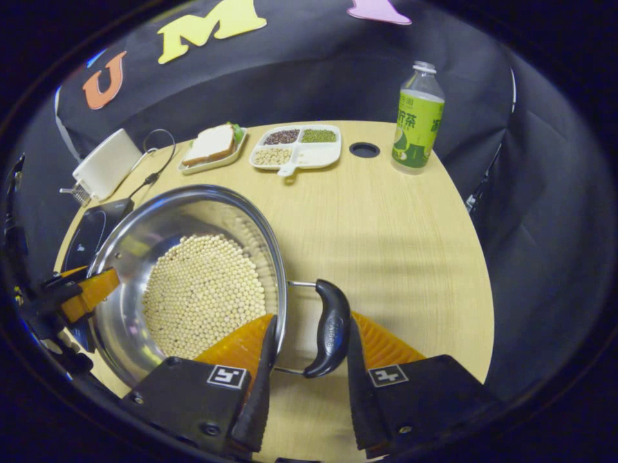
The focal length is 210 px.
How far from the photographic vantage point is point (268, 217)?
28.2 cm

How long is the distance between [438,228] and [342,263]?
0.14 metres

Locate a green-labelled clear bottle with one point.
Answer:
(416, 123)

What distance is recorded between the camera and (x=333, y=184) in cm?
30.1

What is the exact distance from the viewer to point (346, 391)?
5.44 inches

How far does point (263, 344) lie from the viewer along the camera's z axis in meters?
0.10

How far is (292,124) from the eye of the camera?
1.471 feet

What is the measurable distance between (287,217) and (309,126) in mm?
271

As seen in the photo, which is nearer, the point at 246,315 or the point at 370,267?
the point at 246,315

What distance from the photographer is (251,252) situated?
220 millimetres

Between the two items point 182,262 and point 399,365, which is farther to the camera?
point 182,262

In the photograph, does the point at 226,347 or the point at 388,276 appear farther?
the point at 388,276

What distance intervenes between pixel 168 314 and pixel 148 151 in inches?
24.92

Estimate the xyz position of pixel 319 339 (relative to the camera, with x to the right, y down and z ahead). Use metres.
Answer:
(0.007, 0.077, 0.113)

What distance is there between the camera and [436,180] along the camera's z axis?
0.29 meters

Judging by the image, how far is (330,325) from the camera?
0.381ft

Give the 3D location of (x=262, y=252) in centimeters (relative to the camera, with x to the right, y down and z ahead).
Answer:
(-4.5, 2.3, 19.4)

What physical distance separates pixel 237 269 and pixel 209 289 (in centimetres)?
4.4
